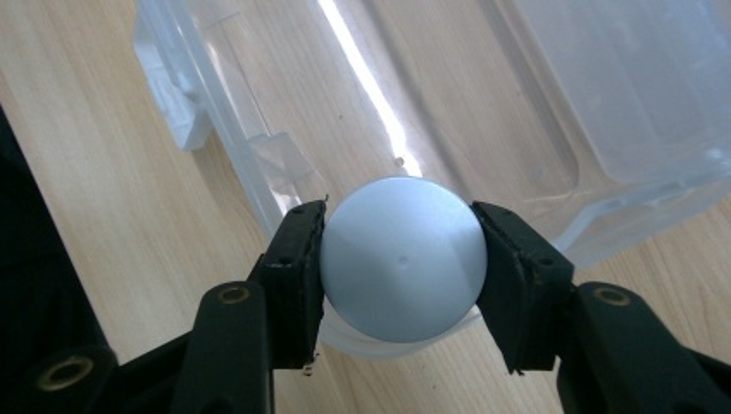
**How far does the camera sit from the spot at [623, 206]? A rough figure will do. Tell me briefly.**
The spot at [623, 206] sits about 25 centimetres away.

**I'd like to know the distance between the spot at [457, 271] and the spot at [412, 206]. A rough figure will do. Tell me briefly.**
Looks like 2 centimetres.

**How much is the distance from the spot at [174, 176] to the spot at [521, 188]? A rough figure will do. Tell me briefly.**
It comes to 23 centimetres.

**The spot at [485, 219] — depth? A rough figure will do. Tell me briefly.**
Somewhere near 9 centimetres.

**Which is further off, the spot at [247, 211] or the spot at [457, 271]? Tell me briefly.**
The spot at [247, 211], I'd say.

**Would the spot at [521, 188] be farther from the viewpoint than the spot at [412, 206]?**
Yes

